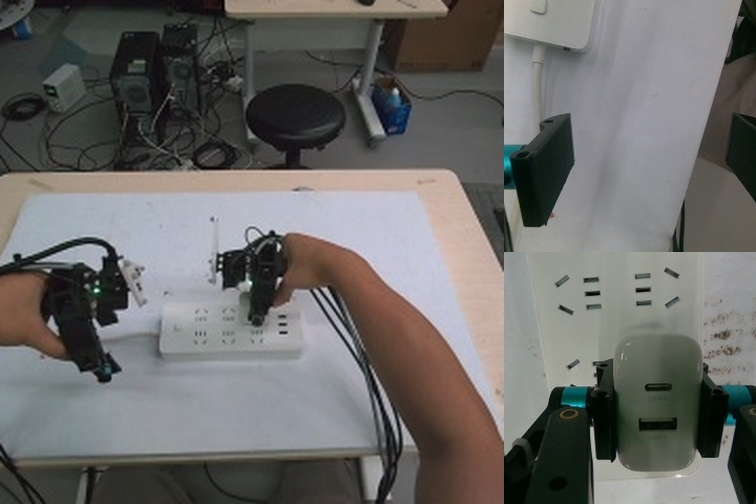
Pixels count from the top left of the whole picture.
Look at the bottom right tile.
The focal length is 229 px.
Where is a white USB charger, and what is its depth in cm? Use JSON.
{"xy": [657, 404], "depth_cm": 8.9}
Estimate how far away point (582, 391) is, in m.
0.09
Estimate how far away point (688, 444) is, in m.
0.09
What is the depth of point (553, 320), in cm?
11.6
